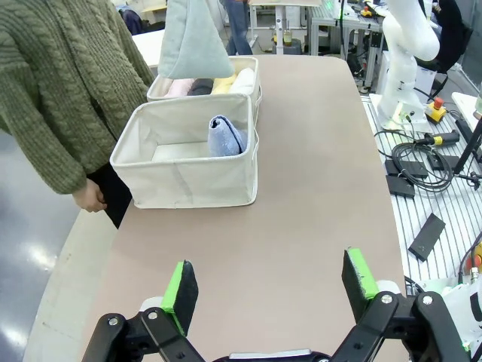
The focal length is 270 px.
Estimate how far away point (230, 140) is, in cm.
49.3
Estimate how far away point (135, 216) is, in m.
0.588
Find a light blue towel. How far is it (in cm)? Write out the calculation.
Pixel: (227, 141)
Endpoints: (227, 119), (227, 155)
Size in the image = 155 - 119 = 36 px
True size ≈ 6.6 cm
Distance = focal length × true size / size in the image = 270 × 6.6 / 36 = 49.5 cm
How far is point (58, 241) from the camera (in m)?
1.623
